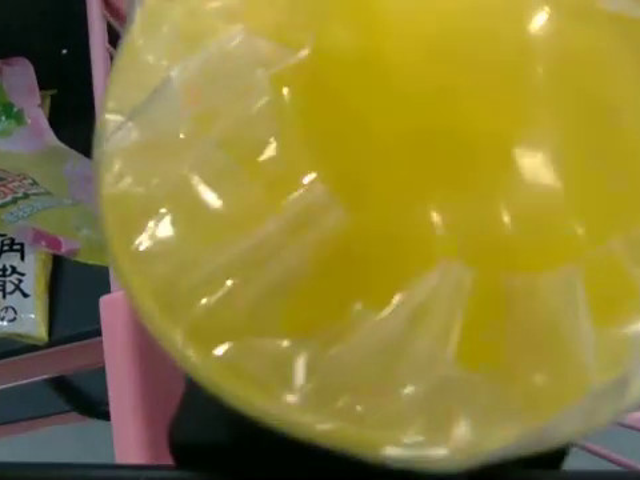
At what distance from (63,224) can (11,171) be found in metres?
0.067

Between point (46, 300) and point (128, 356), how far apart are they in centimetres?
33.8

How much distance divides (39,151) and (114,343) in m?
0.169

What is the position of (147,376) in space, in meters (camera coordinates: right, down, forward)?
(-0.057, 0.045, 0.144)

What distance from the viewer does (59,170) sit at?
0.874 feet

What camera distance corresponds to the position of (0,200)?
314 millimetres

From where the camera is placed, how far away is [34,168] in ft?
0.873

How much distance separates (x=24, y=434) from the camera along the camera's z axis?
93.4 cm

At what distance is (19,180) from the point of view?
0.285m

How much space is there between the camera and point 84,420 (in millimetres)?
899

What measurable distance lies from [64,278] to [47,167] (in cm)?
19.7

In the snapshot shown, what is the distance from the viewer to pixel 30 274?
41.2 cm

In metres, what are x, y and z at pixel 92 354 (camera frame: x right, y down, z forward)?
(-0.220, 0.111, 0.419)

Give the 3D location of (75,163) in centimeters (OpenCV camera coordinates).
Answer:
(-15.1, -4.7, 26.7)

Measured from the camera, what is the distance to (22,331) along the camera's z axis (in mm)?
409

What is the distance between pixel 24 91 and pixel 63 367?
0.998ft

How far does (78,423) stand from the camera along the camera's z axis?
914 mm
